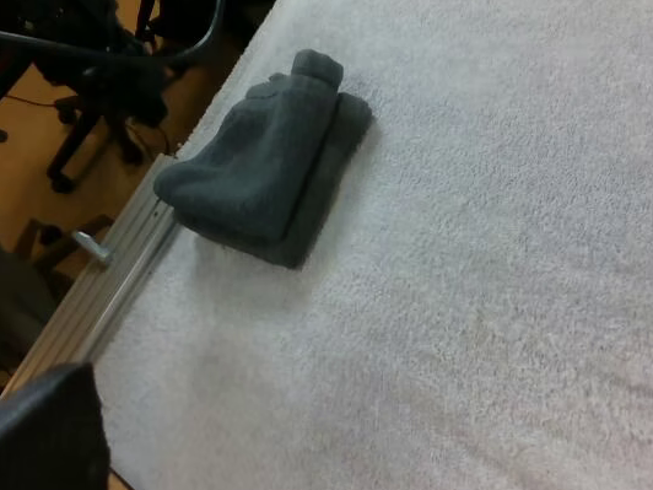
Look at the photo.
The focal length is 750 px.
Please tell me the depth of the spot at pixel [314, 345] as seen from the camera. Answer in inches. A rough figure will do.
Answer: 21 in
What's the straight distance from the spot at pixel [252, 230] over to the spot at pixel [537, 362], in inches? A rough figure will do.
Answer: 10 in
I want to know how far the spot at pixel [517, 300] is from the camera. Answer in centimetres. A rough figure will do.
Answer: 46 cm
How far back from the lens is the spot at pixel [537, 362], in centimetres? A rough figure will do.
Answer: 43 cm
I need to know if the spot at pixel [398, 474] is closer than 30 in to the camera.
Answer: yep
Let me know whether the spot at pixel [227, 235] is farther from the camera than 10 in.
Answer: yep
